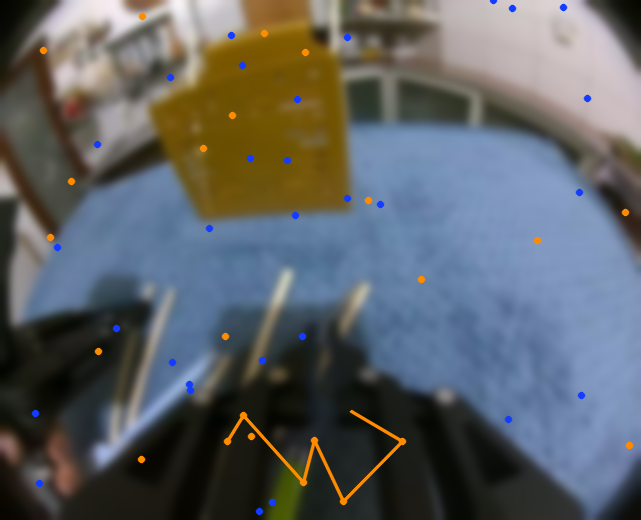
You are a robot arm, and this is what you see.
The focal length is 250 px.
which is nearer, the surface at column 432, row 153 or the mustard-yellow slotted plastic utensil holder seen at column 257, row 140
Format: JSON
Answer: {"result": "mustard-yellow slotted plastic utensil holder seen at column 257, row 140"}
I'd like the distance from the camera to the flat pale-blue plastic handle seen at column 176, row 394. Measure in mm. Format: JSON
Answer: {"result_mm": 119}
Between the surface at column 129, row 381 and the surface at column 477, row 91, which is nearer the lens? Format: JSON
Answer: {"result": "surface at column 129, row 381"}
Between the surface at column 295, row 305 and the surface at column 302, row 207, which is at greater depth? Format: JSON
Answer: {"result": "surface at column 302, row 207"}
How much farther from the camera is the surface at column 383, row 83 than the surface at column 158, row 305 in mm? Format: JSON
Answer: {"result_mm": 839}
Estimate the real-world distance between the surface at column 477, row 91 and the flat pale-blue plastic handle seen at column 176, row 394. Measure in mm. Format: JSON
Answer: {"result_mm": 1127}
